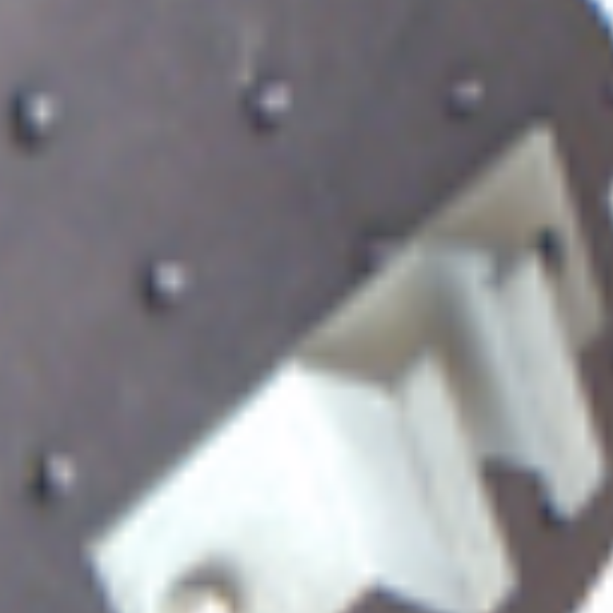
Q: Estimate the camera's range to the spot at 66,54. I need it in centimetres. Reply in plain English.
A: It's about 15.9 cm away.
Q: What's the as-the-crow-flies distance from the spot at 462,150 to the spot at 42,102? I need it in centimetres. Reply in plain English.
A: Close to 6.8 cm.
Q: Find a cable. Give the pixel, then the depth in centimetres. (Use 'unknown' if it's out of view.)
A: unknown
